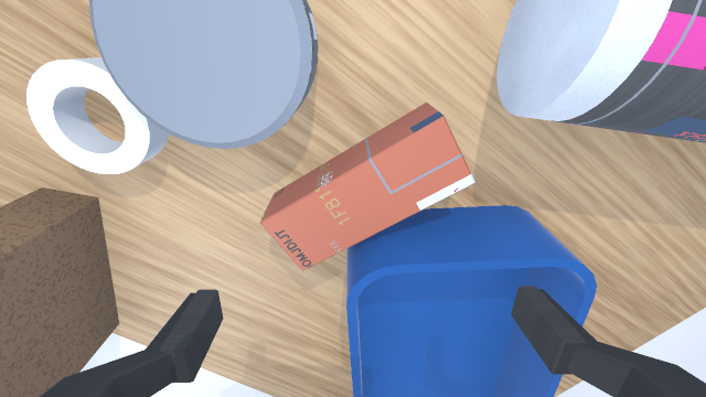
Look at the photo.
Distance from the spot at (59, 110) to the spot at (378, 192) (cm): 15.8cm
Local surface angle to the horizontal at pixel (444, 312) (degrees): 0°
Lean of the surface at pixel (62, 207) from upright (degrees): 0°
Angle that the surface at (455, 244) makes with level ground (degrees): 90°
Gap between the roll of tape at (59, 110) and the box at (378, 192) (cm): 6.4cm
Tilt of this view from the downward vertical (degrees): 27°
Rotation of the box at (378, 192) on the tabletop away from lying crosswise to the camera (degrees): 32°
